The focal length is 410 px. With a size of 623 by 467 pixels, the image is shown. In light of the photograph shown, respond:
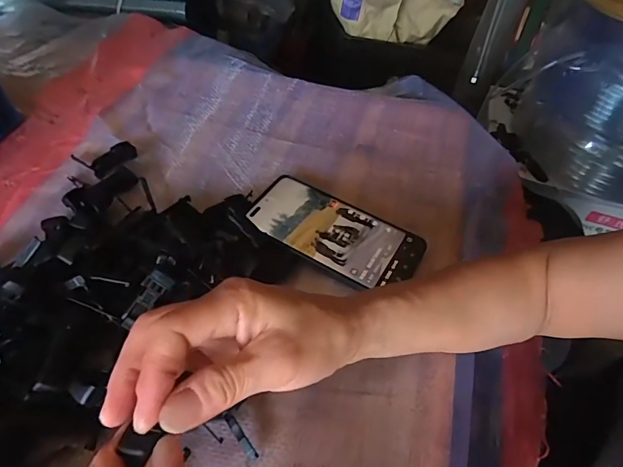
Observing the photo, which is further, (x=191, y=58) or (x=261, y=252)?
(x=191, y=58)

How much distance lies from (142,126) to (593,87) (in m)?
0.75

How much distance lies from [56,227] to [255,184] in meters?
0.18

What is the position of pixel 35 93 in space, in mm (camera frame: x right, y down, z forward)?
(-341, -174, 530)

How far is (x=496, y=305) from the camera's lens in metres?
0.29

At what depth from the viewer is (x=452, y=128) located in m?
0.53

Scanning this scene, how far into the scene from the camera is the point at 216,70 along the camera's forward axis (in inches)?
23.07

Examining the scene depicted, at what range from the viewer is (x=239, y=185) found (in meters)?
0.44

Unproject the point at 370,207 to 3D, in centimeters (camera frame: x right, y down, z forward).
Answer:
(6.3, -2.7, 42.8)

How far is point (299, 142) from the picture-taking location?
48.4cm

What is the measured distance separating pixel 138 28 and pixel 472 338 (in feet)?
2.12

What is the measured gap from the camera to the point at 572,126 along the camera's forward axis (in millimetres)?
763

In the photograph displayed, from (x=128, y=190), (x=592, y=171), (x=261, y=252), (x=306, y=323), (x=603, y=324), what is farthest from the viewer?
(x=592, y=171)

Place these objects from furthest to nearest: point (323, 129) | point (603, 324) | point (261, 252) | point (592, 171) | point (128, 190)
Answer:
point (592, 171)
point (323, 129)
point (128, 190)
point (261, 252)
point (603, 324)

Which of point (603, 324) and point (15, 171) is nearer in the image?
point (603, 324)

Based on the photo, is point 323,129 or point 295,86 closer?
point 323,129

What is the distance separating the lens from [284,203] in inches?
15.79

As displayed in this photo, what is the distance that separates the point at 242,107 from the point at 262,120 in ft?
0.12

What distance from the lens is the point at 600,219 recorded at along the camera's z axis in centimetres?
84.1

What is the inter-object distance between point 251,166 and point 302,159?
5.7 centimetres

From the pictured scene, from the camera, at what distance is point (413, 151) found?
48.5cm

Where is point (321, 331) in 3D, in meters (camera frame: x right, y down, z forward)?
(0.006, 0.051, 0.213)

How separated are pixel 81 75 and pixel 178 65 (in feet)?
0.41
